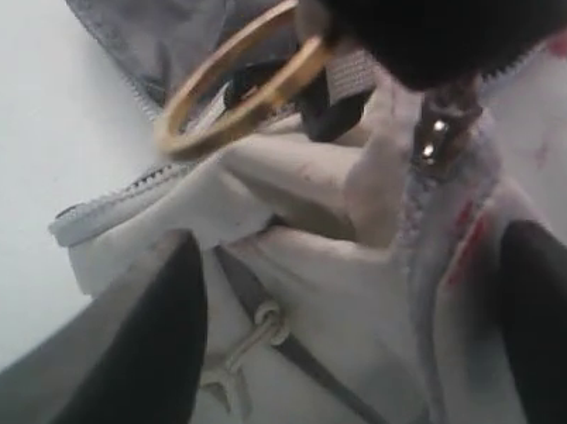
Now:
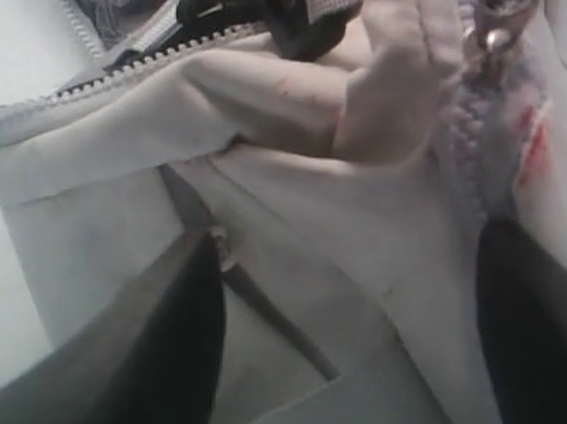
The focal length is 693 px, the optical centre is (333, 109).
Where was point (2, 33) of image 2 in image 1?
[89, 131]
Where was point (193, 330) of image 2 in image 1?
on the gripper
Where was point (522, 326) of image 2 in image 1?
on the gripper
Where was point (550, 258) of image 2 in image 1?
on the gripper
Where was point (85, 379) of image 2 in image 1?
on the gripper
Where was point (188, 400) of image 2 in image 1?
on the gripper
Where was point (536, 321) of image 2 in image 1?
on the gripper
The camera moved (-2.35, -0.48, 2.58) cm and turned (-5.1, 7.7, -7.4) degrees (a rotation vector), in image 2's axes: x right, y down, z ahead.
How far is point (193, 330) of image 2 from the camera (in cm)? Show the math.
Match in image 1: it moves with the camera, so can't triangulate
Estimated depth ≈ 10.0 cm
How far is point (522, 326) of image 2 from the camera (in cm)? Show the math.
Match in image 1: it moves with the camera, so can't triangulate
Estimated depth ≈ 9.6 cm
